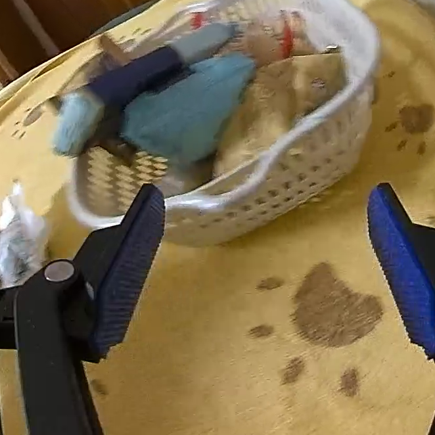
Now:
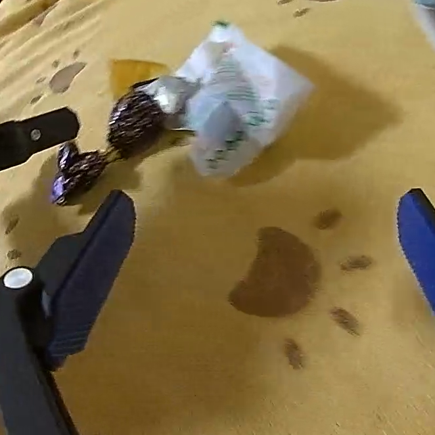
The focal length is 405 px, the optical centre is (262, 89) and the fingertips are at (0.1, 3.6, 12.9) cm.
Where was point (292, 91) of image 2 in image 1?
[39, 229]
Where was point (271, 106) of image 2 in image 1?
[30, 244]
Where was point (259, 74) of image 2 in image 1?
[25, 222]
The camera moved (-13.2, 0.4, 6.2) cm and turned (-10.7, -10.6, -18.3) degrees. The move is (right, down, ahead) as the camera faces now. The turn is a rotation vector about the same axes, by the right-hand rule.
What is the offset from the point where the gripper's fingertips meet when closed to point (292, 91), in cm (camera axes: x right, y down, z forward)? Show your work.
In image 1: (39, 229)
Lens distortion: too large to triangulate
Estimated depth ≈ 19.7 cm
Right of the camera = (x - centre x) × depth / focal length = (292 - 262) × 19.7 / 405 = 1.5 cm
Down from the camera = (y - centre y) × depth / focal length = (91 - 89) × 19.7 / 405 = 0.1 cm
From the fingertips = (right, down, depth) - fingertips = (1.5, 0.1, 19.7) - (0.1, 3.6, 12.9) = (1.4, -3.5, 6.8) cm
If I closed now, would that point be between the fingertips? no
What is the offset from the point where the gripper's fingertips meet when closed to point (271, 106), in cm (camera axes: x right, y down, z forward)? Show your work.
In image 1: (30, 244)
Lens distortion: too large to triangulate
Estimated depth ≈ 19.9 cm
Right of the camera = (x - centre x) × depth / focal length = (271 - 262) × 19.9 / 405 = 0.4 cm
Down from the camera = (y - centre y) × depth / focal length = (106 - 89) × 19.9 / 405 = 0.8 cm
From the fingertips = (right, down, depth) - fingertips = (0.4, 0.8, 19.9) - (0.1, 3.6, 12.9) = (0.3, -2.8, 7.0) cm
If I closed now, would that point be between the fingertips? no
